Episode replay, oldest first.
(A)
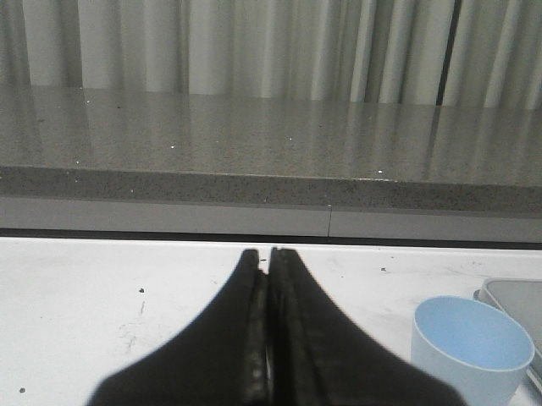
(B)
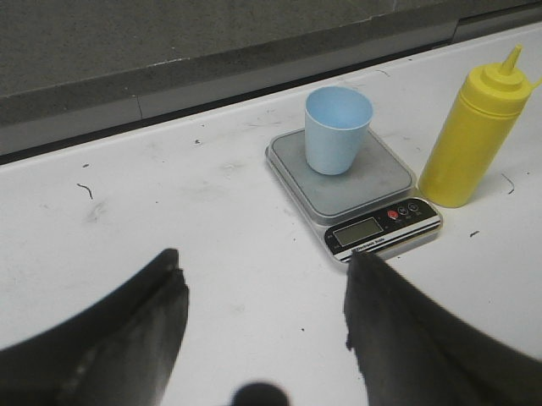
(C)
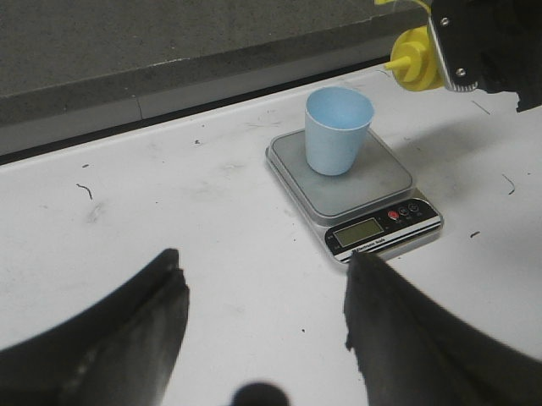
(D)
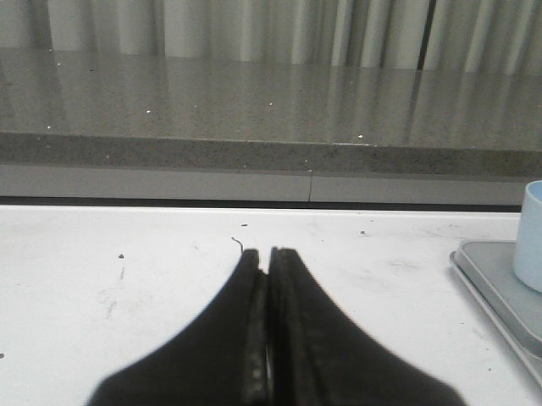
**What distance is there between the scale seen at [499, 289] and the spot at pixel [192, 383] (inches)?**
~14.9 in

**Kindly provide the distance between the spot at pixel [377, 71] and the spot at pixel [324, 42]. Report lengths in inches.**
Around 6.4 in.

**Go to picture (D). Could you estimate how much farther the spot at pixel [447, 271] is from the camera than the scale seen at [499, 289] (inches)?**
Something like 3.3 in.

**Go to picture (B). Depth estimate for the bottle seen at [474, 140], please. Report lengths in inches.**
I'd estimate 17.3 in.

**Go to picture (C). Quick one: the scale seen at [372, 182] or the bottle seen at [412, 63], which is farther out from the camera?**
I think the scale.

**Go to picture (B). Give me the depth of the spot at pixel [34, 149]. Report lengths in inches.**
Roughly 21.8 in from the viewpoint.

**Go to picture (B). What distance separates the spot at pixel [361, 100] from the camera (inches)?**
The depth is 18.2 in.

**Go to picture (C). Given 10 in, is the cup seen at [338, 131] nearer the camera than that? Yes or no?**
No.

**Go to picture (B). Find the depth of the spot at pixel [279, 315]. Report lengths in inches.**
Close to 16.3 in.

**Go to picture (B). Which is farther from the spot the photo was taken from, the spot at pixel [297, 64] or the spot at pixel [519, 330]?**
The farther one is the spot at pixel [297, 64].

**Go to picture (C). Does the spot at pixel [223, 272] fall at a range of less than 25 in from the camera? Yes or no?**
Yes.

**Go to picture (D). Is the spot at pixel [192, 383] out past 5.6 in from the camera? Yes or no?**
No.

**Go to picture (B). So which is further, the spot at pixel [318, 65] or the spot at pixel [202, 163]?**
The spot at pixel [318, 65] lies farther out.

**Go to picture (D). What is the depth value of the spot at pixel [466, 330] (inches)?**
14.5 in or so.

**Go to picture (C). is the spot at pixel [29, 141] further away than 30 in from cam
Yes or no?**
No.

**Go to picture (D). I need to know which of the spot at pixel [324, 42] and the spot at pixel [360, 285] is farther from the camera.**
My answer is the spot at pixel [324, 42].

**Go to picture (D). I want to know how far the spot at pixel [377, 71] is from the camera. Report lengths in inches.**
42.2 in, roughly.

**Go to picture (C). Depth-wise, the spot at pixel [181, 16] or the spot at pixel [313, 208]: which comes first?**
The spot at pixel [313, 208] is nearer.

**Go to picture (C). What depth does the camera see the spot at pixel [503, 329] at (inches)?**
About 16.1 in from the camera.

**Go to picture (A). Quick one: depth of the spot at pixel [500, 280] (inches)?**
I'd estimate 16.8 in.

